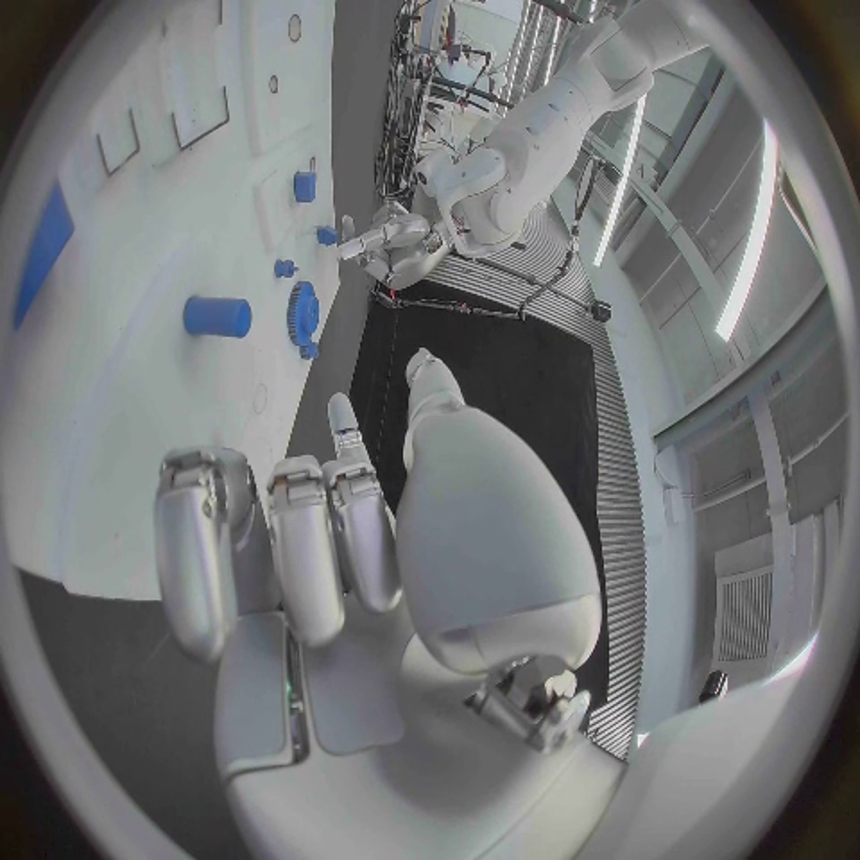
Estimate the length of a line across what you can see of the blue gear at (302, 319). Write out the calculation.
True size ≈ 7.6 cm
Opposite edges: (302, 282), (302, 357)
Size in the image = 357 - 282 = 75 px
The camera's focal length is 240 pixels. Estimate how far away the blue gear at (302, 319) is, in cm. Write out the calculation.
Distance from the camera = focal length · true size / size in the image = 240 · 7.6 / 75 = 24.3 cm
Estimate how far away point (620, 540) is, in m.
1.053
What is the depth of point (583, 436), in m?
1.109
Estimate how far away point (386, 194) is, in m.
0.569
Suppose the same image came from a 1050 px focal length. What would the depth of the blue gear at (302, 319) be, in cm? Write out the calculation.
Distance from the camera = focal length · true size / size in the image = 1050 · 7.6 / 75 = 106.4 cm
